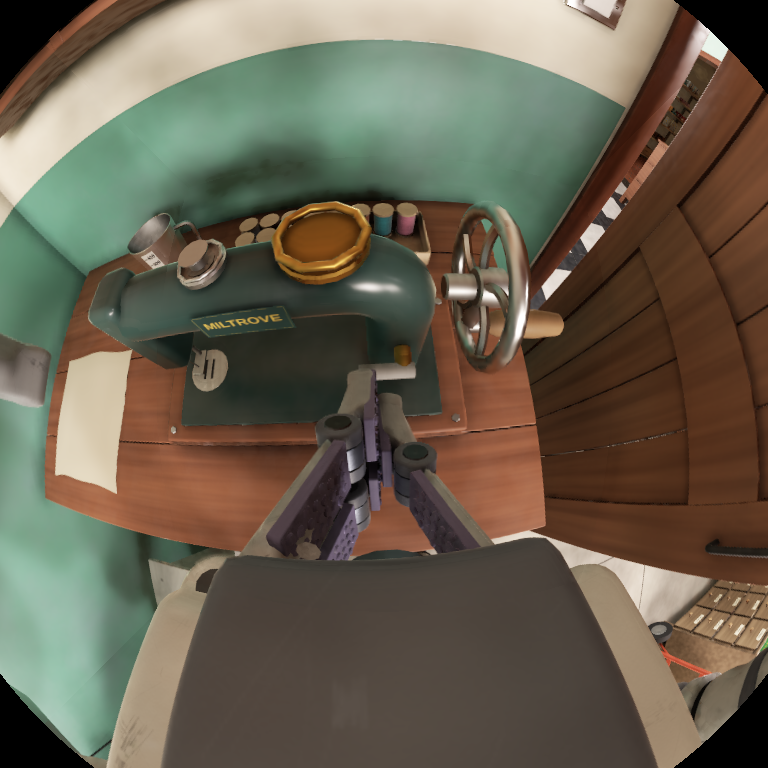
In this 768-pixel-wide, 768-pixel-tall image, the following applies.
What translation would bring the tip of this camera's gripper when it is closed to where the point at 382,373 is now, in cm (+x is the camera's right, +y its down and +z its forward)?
(0.2, -2.7, 8.7)

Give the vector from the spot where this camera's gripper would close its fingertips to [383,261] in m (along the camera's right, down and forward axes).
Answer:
(0.003, -0.091, 0.028)

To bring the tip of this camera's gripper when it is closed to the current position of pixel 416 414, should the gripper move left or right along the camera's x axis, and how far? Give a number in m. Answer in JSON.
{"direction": "right", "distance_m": 0.038}

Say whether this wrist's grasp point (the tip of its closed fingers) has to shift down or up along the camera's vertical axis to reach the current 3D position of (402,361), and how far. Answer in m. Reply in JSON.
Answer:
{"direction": "up", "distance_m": 0.036}

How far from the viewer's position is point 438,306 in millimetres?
357

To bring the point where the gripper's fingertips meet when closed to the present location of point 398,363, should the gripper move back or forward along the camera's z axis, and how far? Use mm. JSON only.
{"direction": "forward", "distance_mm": 90}

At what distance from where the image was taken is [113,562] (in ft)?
1.421

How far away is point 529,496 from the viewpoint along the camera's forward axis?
12.57 inches

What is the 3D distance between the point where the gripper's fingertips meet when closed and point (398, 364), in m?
0.097

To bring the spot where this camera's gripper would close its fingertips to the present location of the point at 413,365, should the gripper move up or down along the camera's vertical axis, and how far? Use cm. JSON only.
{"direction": "up", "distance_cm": 3.3}

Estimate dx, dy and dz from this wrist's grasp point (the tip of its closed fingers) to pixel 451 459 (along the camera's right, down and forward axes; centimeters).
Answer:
(8.4, 7.1, 20.1)

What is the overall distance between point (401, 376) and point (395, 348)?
23 millimetres

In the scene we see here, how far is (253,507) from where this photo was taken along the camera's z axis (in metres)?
0.308

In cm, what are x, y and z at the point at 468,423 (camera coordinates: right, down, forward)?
(10.4, 4.9, 34.5)

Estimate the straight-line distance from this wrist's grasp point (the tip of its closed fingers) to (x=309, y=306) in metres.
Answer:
0.086

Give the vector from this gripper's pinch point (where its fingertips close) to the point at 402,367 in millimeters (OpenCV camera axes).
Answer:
(17, -32, 88)

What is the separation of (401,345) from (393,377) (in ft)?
0.085

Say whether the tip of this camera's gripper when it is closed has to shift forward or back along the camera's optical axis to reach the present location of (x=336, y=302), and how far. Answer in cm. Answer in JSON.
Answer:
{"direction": "forward", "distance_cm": 3.5}

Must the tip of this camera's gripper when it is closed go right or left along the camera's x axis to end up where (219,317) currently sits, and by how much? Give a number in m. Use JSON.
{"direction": "left", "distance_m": 0.103}

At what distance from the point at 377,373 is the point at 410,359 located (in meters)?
0.028
